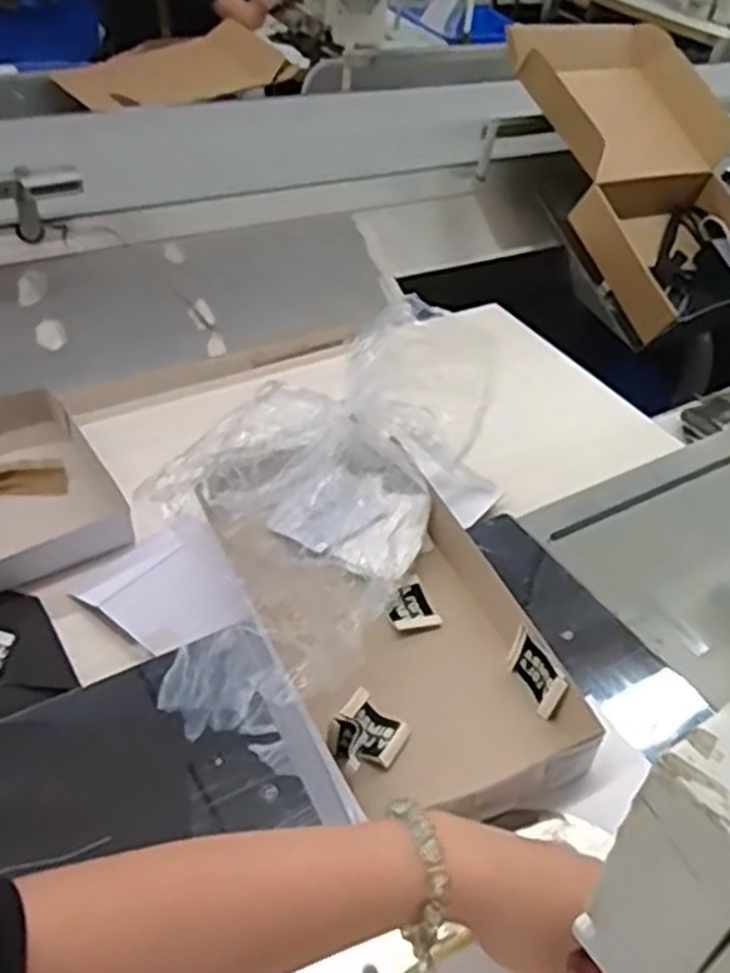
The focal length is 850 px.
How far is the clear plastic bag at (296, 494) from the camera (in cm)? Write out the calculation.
Opposite edges: (232, 571), (493, 355)
Physical size ≈ 24.8 cm
Apparent size = √((493 − 232)² + (571 − 355)²) = 339 px
Distance from the camera = focal length × physical size ÷ apparent size = 850 × 24.8 ÷ 339 = 62.2 cm
